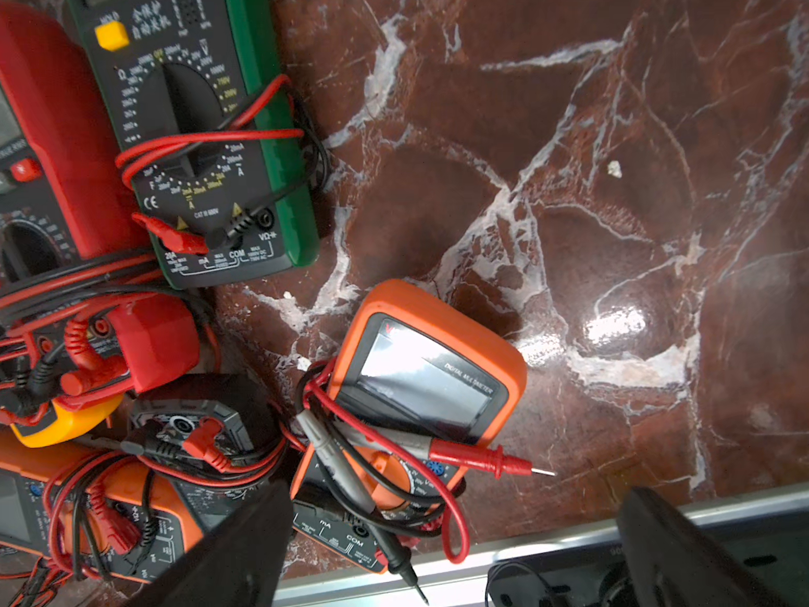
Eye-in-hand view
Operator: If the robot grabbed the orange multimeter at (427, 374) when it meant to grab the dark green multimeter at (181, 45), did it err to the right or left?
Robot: Right
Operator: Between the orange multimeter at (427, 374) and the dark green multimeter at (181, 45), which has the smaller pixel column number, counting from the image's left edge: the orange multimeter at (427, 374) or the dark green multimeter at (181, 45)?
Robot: The dark green multimeter
